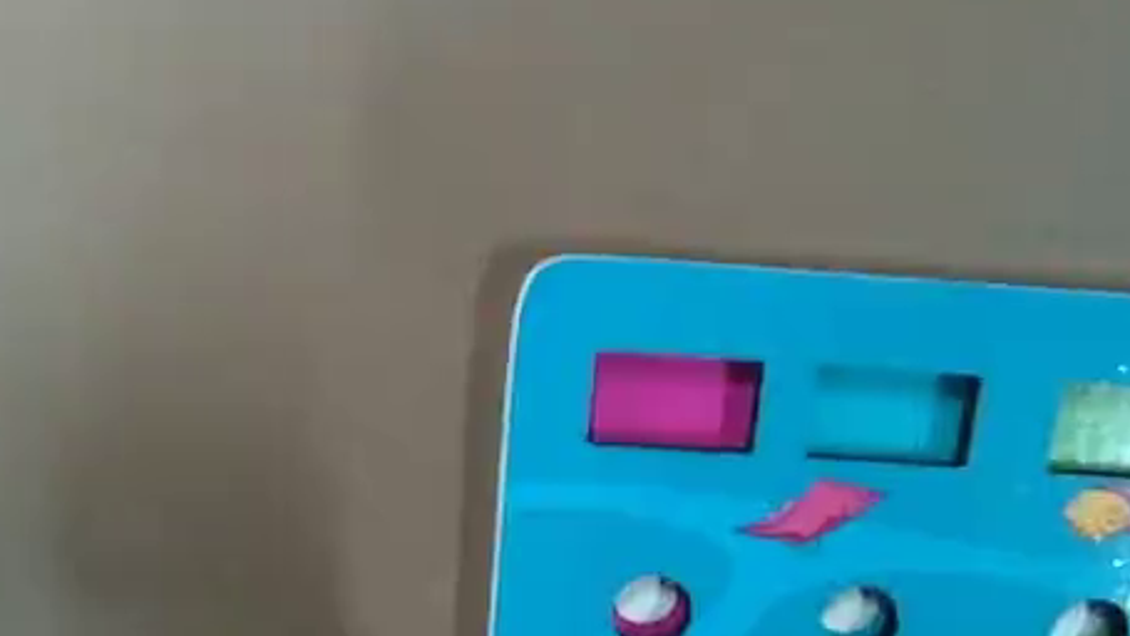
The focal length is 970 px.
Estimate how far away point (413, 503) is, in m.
0.148
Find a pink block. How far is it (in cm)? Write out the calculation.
Location: (649, 398)
Edge pixels: (595, 397), (756, 406)
Span in pixels = sqrt((756 - 595)^2 + (406 - 397)^2) = 161 px
Physical span ≈ 2.4 cm
Depth = focal length * physical span / span in pixels = 970 * 2.4 / 161 = 14.5 cm
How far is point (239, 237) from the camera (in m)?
0.140
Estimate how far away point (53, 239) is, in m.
0.139
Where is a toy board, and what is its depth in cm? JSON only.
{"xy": [882, 570], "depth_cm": 14.5}
